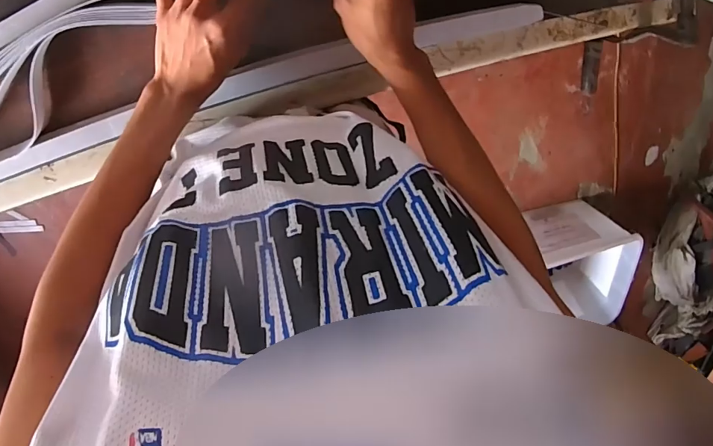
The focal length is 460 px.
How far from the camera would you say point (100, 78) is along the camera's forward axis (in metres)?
0.39

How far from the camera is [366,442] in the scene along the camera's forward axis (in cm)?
18.8

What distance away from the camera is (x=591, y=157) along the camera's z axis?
1707mm

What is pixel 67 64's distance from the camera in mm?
374

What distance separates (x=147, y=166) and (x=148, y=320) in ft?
0.58

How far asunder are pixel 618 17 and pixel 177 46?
0.57 metres

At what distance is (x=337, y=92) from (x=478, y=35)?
17.7 cm

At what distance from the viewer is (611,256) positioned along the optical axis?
5.487 feet

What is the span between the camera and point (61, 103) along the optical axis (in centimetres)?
39.5

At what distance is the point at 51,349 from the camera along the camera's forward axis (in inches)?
10.98

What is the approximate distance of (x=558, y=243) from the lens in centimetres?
147.6

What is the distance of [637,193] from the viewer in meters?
1.93

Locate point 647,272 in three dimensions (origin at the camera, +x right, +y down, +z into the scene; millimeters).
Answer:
(1696, 313, 2244)

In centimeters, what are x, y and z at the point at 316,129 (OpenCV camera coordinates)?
(-3.2, -7.6, 37.3)

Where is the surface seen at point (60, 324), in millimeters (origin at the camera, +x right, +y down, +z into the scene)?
(-218, 83, 290)

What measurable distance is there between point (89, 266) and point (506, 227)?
0.35 metres

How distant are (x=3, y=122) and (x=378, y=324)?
44.1cm
